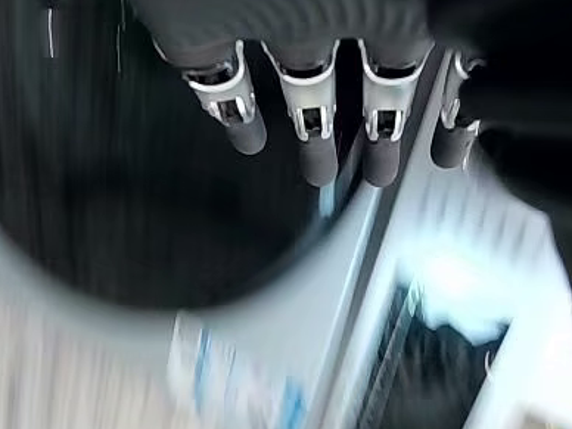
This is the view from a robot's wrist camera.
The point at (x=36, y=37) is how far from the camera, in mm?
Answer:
That's 441 mm.
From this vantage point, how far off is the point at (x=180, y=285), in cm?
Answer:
40.6 cm or so.
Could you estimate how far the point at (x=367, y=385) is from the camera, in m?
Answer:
0.331 m, roughly.
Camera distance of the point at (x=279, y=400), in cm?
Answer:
Roughly 37.1 cm from the viewpoint.
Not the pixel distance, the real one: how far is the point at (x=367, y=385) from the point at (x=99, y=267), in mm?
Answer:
It's about 265 mm.
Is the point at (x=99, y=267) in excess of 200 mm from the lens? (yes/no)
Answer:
yes
